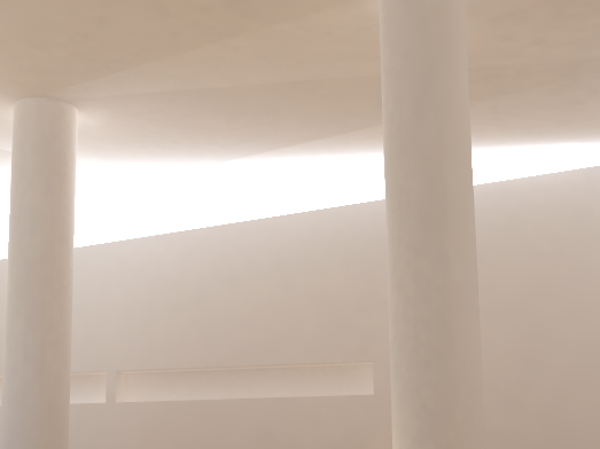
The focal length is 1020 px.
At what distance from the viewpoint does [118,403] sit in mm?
8187

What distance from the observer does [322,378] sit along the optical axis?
811cm

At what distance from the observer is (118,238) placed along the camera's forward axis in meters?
8.67

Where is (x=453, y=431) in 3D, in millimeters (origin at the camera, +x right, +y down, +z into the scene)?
(683, 920, 4473)

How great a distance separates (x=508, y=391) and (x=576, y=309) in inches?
31.4

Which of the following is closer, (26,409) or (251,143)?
(26,409)

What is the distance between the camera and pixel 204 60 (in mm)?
6166

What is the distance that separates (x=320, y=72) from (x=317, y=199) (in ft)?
7.04

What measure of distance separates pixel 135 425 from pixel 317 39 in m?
3.77

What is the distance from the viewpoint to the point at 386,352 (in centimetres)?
784

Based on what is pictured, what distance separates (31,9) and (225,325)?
3.35 m

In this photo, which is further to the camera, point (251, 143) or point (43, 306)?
point (251, 143)

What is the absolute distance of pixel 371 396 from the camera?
7782mm

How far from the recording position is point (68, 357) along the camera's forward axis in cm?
657

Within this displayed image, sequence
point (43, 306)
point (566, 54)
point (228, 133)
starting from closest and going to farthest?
point (566, 54)
point (43, 306)
point (228, 133)

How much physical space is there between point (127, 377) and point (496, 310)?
10.1 feet

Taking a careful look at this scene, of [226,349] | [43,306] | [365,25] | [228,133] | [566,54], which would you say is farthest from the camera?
[226,349]

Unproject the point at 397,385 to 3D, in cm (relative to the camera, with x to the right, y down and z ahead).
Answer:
(45, 74, 464)

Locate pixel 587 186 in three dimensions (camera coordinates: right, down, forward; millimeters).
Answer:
(2209, -292, 7837)

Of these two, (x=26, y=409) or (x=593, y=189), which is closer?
(x=26, y=409)

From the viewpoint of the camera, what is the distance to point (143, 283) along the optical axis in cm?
840

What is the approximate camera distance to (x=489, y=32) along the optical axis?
18.9 feet

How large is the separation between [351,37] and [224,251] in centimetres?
295
